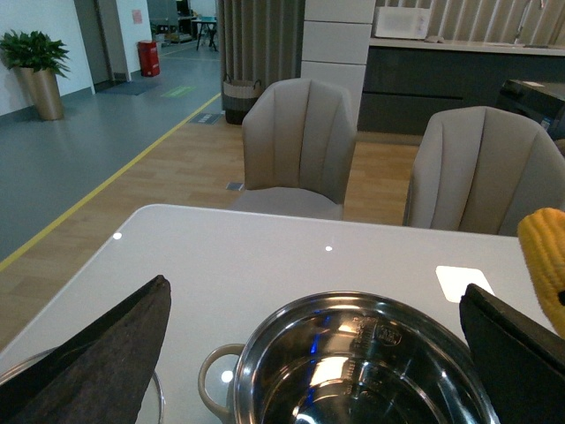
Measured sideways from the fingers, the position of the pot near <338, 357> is 0.058m right.
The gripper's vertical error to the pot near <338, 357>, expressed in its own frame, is 0.278m down.
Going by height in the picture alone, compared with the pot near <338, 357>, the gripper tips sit higher.
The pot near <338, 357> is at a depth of 0.410m.
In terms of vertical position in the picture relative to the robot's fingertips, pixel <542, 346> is further down.
